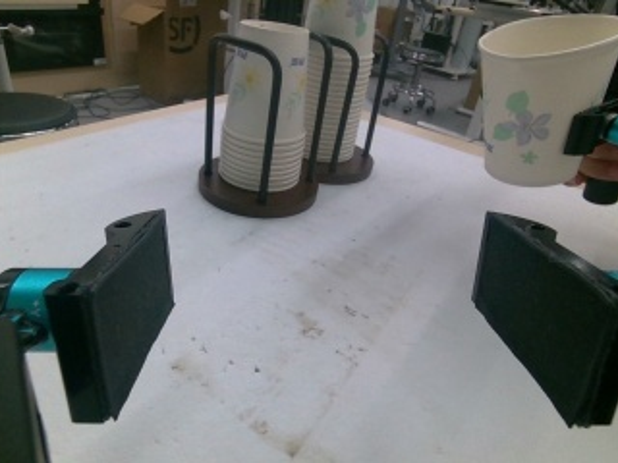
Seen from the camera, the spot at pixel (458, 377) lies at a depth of 0.230 m.
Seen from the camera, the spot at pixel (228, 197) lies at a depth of 0.338 m.
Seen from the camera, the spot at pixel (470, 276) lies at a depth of 0.314 m.
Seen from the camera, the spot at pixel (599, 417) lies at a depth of 0.073 m.
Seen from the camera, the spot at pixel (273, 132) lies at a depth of 0.304 m.
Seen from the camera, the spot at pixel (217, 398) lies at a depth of 0.195 m.
